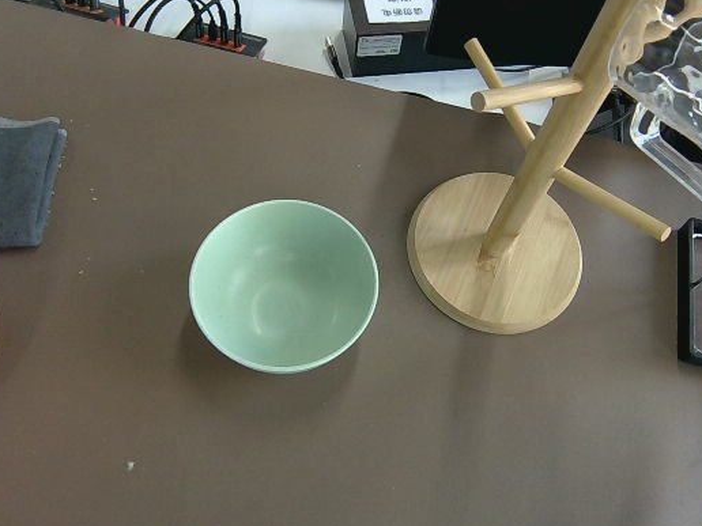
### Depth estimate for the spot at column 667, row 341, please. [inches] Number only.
20.3

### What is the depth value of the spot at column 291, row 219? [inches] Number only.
19.2

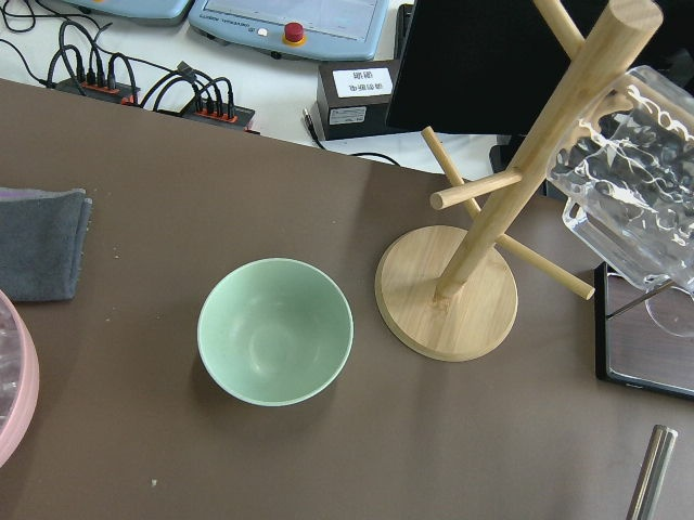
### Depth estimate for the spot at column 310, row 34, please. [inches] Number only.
30.7

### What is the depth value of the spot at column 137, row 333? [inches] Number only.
18.9

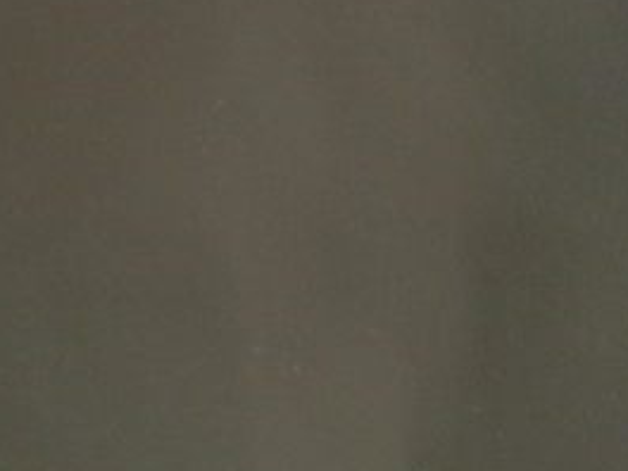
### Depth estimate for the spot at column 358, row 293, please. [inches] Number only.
7.5

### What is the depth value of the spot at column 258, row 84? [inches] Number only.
7.5

